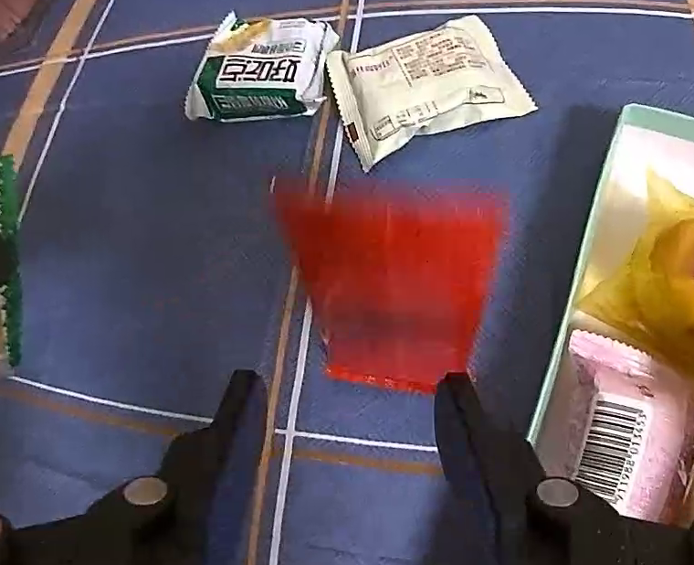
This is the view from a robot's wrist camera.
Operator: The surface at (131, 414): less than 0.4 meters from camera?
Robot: yes
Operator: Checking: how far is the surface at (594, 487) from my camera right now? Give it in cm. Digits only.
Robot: 15.6
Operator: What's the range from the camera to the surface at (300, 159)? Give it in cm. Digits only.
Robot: 26.9
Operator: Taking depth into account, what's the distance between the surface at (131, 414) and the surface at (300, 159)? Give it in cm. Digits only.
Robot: 14.8
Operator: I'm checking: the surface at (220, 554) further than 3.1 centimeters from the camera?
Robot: yes
